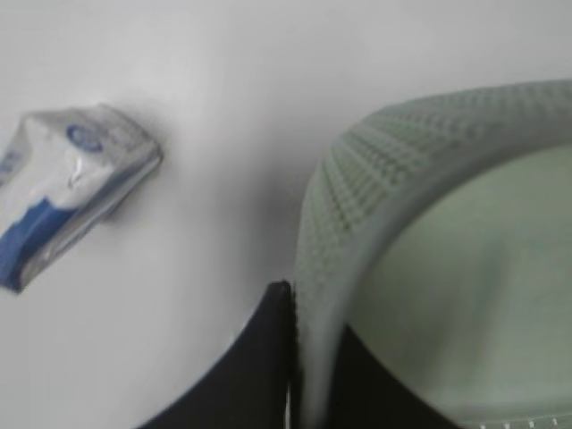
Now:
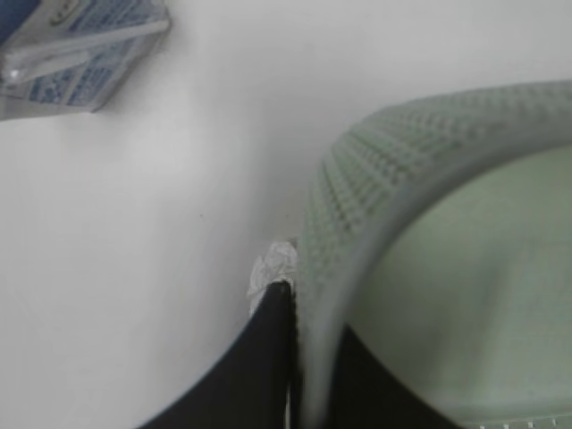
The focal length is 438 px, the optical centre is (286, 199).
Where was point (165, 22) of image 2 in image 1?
[157, 158]
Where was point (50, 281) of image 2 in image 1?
[63, 357]
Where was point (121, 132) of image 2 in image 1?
[121, 239]
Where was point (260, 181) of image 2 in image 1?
[234, 274]
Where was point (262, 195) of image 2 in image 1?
[236, 284]
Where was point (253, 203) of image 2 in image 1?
[229, 290]
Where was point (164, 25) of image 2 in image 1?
[156, 161]
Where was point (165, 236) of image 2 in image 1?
[157, 319]
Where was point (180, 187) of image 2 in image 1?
[169, 280]
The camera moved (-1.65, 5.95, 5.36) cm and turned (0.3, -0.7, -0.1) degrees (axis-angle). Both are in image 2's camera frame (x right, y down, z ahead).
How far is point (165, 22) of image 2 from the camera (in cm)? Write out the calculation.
Same point in image 1: (157, 158)
Lens distortion: small
Corrected for the turn = (157, 158) rotated by (-0.3, 0.7, 0.1) degrees = (163, 160)
Shift in y = 160 - 22 = 138 px
Pixels from centre = 160 - 199 = -39 px
Depth = (focal length * move down - pixels from centre * move ahead) / shift = (438 * 5.95 - (-39) * 5.36) / 138 = (2606.1 - (-209.04)) / 138 = 2815.14 / 138 = 20.4 cm
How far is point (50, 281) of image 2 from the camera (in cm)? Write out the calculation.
Same point in image 1: (63, 357)
Lens distortion: small
Corrected for the turn = (63, 357) rotated by (-0.3, 0.7, 0.1) degrees = (69, 358)
Shift in y = 358 - 281 = 77 px
Pixels from centre = 358 - 199 = 159 px
Depth = (focal length * move down - pixels from centre * move ahead) / shift = (438 * 5.95 - 159 * 5.36) / 77 = (2606.1 - 852.24) / 77 = 1753.86 / 77 = 22.8 cm
